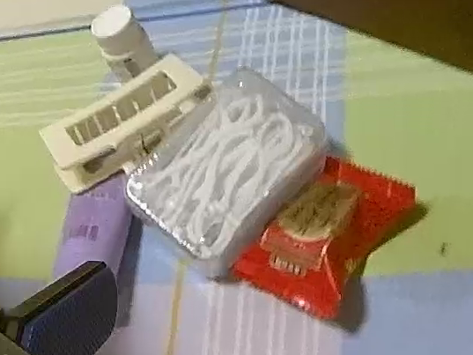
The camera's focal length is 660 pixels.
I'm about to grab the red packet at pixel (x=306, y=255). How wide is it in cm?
Around 3.9 cm
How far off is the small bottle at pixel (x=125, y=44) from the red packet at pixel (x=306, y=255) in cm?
Around 15.6 cm
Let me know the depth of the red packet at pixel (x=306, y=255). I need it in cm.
Around 25.7 cm
